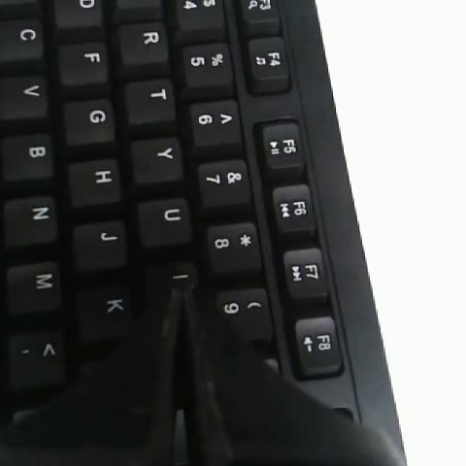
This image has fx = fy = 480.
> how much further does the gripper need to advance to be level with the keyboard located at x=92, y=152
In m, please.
Approx. 0.041 metres
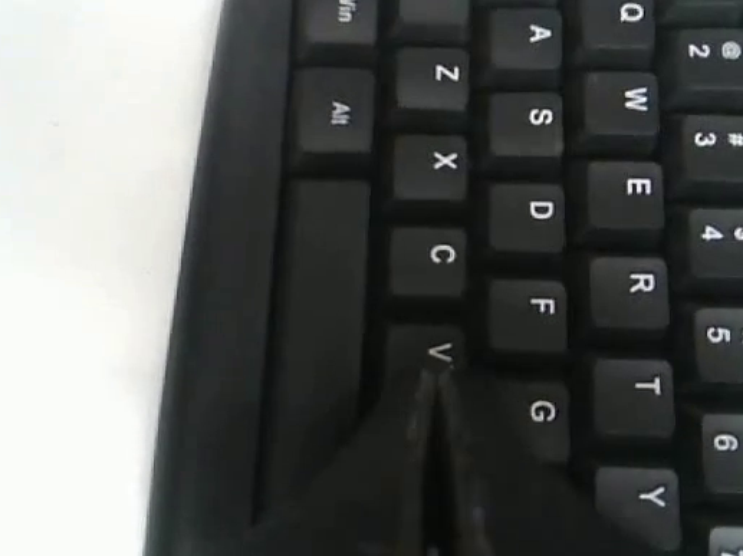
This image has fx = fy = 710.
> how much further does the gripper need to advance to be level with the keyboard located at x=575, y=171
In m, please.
Approx. 0.039 metres
